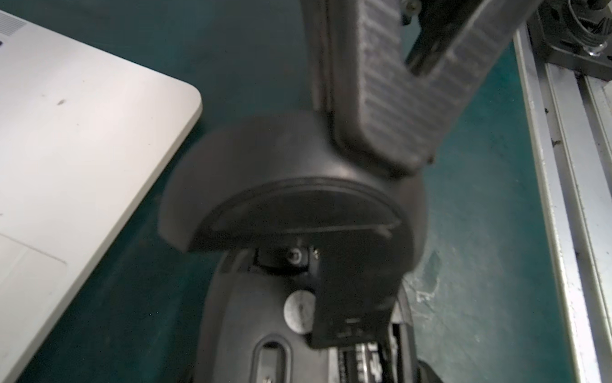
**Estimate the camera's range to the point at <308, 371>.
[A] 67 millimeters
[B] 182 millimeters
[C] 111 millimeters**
[A] 67 millimeters

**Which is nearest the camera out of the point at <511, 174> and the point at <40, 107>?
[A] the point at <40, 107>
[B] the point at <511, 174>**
[A] the point at <40, 107>

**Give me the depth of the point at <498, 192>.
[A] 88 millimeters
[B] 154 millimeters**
[B] 154 millimeters

